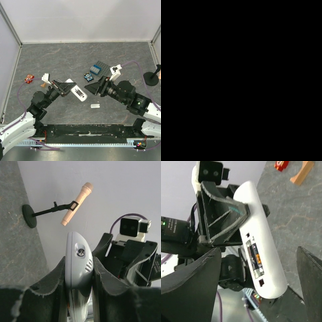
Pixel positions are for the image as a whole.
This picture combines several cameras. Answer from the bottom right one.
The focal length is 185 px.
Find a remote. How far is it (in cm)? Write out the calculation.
Pixel: (260, 238)
Edge pixels: (240, 185), (275, 297)
Apparent span = sqrt((275 - 240)**2 + (297 - 185)**2) = 117 px
True span ~ 14.1 cm
Distance from the camera = focal length * true span / apparent span = 185 * 14.1 / 117 = 22.3 cm
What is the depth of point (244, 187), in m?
0.231
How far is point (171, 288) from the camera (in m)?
0.070
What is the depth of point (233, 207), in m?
0.228
